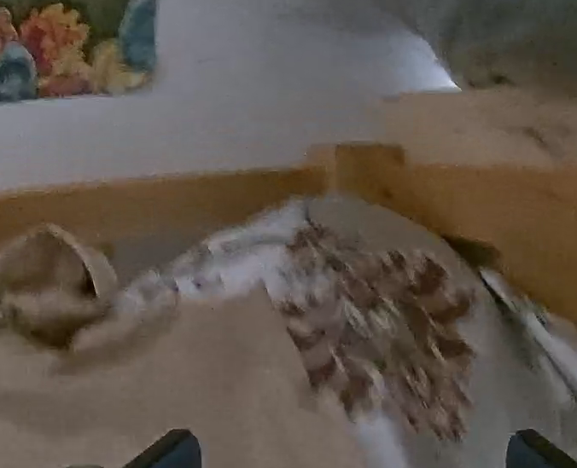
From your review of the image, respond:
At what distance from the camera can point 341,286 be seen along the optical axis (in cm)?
41.4

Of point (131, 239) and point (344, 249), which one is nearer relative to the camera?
point (344, 249)

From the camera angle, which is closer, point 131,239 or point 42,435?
point 42,435

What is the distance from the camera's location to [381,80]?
0.700m

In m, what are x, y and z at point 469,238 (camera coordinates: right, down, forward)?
(0.137, 0.002, 0.476)

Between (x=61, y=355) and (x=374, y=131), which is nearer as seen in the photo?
(x=61, y=355)

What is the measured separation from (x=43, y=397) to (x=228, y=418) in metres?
0.109

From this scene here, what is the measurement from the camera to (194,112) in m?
0.643

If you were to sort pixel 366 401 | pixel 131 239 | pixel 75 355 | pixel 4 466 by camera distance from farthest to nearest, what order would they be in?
pixel 131 239 → pixel 75 355 → pixel 366 401 → pixel 4 466

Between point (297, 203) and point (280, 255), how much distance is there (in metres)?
0.072

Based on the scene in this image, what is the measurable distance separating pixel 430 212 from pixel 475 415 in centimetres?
23.0

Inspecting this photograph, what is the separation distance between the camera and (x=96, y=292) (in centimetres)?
43.1

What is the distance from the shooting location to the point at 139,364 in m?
0.363

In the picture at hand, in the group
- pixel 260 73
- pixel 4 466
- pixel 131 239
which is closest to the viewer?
pixel 4 466

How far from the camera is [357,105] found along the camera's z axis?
2.275ft

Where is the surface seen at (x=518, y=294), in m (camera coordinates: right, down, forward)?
(0.153, 0.039, 0.406)

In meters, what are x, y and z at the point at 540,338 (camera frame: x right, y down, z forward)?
(0.151, 0.062, 0.360)

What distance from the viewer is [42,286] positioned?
1.499 ft

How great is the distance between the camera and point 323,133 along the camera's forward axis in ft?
2.247

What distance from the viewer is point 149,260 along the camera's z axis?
57.3cm

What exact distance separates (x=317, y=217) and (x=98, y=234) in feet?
0.677

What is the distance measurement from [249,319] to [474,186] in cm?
20.8

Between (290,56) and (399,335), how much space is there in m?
0.388
